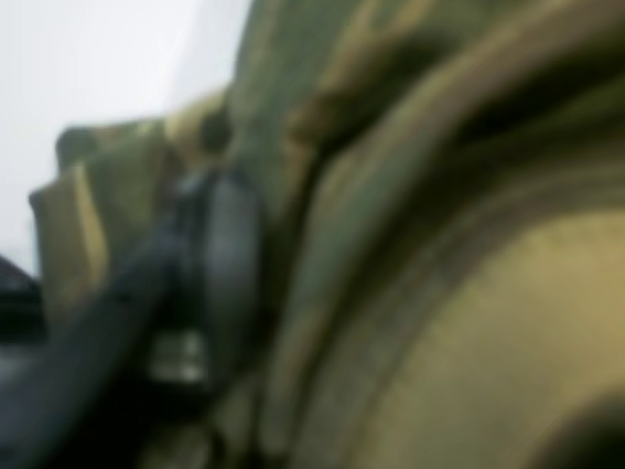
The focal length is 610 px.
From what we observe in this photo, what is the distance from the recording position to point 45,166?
19.8cm

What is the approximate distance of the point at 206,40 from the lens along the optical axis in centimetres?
19.4

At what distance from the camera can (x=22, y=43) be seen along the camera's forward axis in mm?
204

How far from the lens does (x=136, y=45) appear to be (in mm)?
198

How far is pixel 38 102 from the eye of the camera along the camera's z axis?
201mm

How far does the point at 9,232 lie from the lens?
198 mm

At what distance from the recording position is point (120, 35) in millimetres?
199

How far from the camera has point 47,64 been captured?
202mm

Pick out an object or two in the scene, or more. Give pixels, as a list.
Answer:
- shirt (566, 311)
